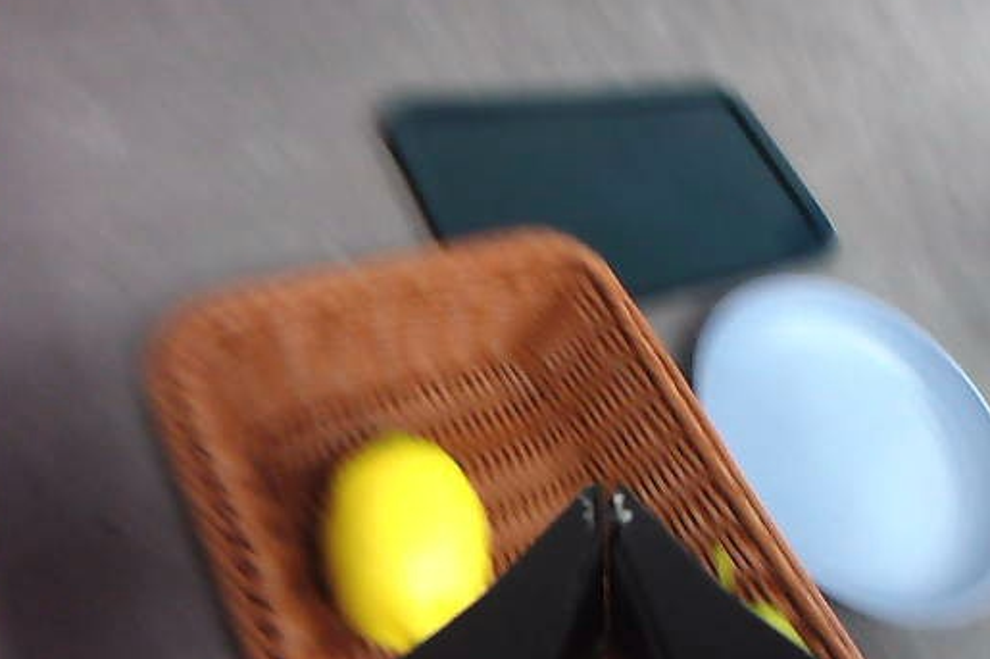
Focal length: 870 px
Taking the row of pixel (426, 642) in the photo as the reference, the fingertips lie above it.
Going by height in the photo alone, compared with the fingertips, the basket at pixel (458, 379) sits higher.
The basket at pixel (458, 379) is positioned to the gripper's left.
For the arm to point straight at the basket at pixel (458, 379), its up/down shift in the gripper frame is 8.7 cm down.
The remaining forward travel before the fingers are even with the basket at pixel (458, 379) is 25.6 cm.
